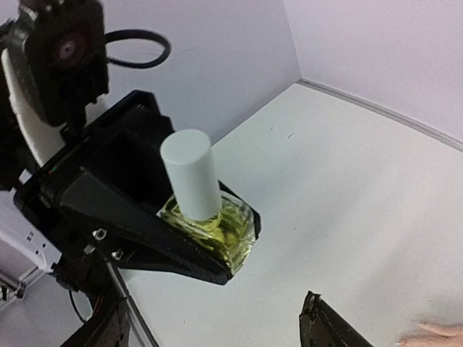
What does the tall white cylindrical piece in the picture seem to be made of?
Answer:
Plastic
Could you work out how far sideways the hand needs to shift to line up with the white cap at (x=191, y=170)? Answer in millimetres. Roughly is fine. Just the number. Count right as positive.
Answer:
-9
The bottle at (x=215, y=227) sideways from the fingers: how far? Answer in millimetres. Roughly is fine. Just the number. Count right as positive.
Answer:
-2
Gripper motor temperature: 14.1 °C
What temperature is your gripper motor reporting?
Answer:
14.1 °C
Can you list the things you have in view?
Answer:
I see a black robot gripper holding a shiny yellowish object with a white cylindrical top, a white surface, a pale wall, my own dark fingertips and part of what looks like a hand.
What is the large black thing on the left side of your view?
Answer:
A robot gripper
